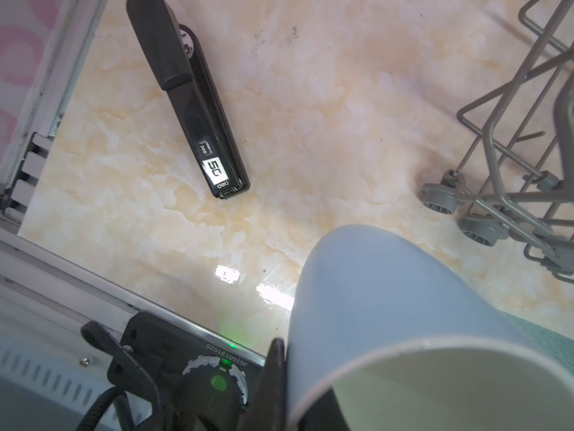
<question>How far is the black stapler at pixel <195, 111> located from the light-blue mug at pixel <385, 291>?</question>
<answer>Around 7.0 inches.</answer>
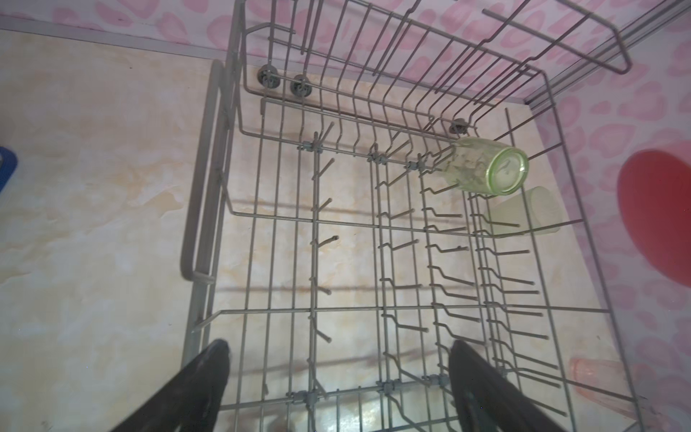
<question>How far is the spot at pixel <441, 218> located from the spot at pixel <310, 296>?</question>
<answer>Around 10.9 inches.</answer>
